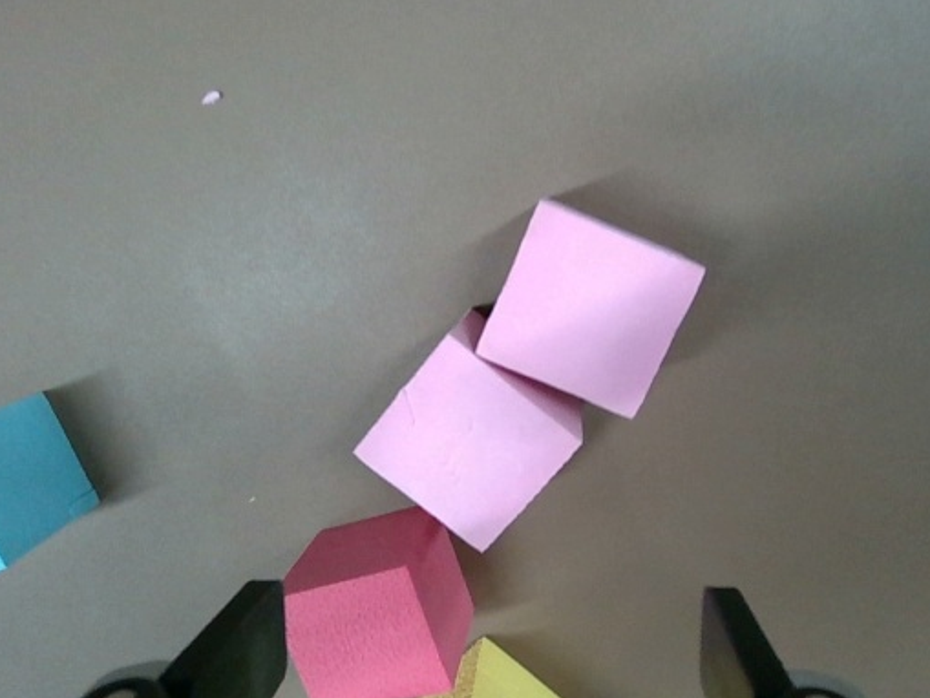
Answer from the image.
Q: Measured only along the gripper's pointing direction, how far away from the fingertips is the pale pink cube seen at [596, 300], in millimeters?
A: Around 89 millimetres to go.
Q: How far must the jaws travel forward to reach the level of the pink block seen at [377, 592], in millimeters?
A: The pink block seen at [377, 592] is 111 millimetres ahead.
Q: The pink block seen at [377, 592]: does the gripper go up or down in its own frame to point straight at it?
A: In the tool frame, the vertical direction toward the pink block seen at [377, 592] is down.
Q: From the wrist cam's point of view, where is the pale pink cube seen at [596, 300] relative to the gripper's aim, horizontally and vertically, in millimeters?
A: Jog 30 millimetres to the right and 74 millimetres up.
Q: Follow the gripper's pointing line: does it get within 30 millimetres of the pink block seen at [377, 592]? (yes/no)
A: No.
